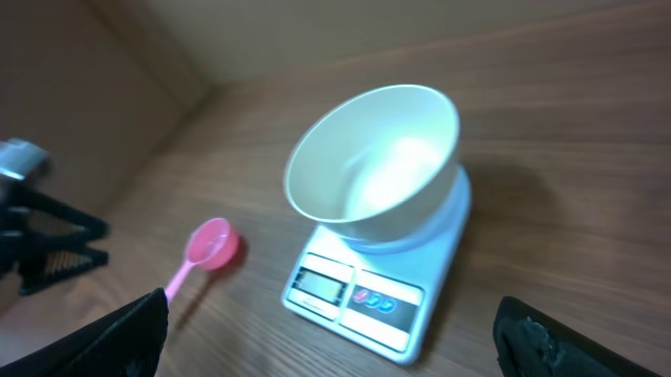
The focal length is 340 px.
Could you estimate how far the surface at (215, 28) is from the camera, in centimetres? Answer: Roughly 80.4 cm from the viewpoint.
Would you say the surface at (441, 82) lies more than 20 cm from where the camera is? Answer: yes
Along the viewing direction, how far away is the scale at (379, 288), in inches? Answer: Around 12.0 in.
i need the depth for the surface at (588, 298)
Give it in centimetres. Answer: The camera is 24.1 cm from the surface at (588, 298).
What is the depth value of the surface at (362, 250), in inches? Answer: Roughly 12.9 in.
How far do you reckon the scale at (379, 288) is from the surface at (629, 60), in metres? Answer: Close to 0.354 m.
